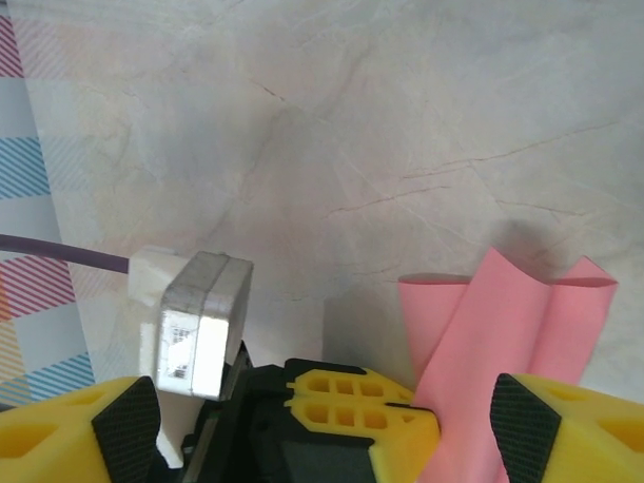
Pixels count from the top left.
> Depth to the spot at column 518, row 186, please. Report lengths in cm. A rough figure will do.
14 cm.
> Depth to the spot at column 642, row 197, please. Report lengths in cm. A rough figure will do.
12 cm.
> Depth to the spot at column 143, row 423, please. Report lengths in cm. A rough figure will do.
9 cm.
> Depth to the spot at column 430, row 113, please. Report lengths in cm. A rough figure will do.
16 cm.
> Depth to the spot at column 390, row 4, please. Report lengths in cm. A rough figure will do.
16 cm.
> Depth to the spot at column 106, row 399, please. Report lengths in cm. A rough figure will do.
8 cm.
